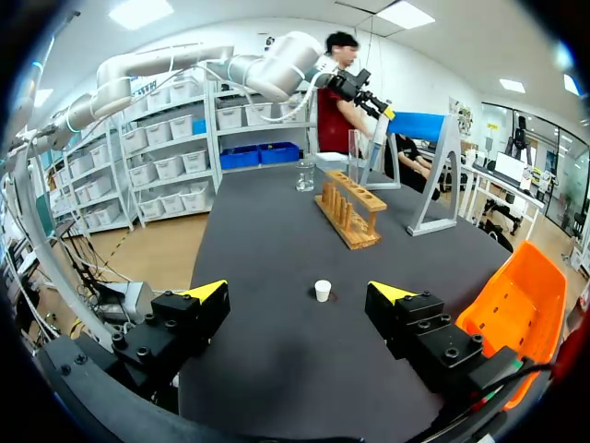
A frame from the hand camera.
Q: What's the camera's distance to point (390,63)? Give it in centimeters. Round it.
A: Looks like 221 cm.
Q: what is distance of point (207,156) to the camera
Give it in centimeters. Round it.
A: About 199 cm.
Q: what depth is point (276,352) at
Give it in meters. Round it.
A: I'd say 0.19 m.
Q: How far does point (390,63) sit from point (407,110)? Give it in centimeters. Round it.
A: About 91 cm apart.
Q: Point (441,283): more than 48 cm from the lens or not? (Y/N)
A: N
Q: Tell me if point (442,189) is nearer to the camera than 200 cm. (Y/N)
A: N
